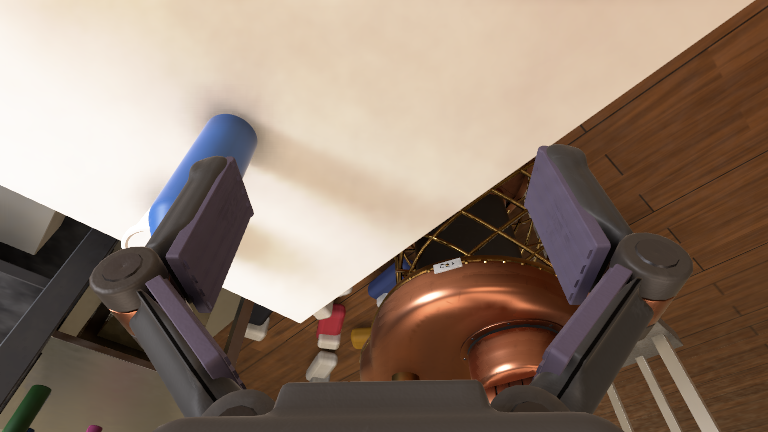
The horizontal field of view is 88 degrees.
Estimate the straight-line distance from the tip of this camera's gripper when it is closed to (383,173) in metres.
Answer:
0.38

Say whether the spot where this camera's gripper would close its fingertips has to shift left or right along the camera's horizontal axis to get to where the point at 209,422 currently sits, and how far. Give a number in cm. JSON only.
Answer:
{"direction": "left", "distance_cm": 2.5}

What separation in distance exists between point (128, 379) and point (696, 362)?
2.92 m

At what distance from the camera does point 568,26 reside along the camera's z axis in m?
0.39

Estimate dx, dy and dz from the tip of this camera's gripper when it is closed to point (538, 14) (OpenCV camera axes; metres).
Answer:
(0.147, -0.181, 0.247)

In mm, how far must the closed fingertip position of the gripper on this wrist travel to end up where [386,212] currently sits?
420

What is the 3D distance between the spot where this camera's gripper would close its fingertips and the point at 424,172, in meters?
0.38

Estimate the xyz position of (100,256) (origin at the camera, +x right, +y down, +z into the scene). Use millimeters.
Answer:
(-451, 64, 635)

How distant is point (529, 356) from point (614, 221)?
0.53m

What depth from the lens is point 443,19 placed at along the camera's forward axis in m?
0.39

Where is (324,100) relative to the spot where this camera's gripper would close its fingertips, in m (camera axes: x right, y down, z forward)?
(-0.067, -0.116, 0.308)

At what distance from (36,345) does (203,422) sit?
646mm

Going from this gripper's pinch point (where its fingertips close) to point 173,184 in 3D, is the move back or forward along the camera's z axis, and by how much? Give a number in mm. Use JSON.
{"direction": "forward", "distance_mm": 221}

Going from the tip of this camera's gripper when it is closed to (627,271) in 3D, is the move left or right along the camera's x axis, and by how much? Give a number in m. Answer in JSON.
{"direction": "right", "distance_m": 0.052}

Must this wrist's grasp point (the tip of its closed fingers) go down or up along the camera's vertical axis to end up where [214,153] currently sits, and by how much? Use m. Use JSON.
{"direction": "up", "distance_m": 0.050}

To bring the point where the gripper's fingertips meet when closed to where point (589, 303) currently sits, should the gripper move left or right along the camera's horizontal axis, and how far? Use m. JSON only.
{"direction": "right", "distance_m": 0.041}

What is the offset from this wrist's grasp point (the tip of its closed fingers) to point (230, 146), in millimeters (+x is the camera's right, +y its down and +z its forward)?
(-161, -60, 280)

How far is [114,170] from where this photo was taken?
51.1 cm

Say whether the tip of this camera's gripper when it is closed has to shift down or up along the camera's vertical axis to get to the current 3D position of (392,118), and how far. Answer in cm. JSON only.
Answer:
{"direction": "up", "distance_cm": 10.0}

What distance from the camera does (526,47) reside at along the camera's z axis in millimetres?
404
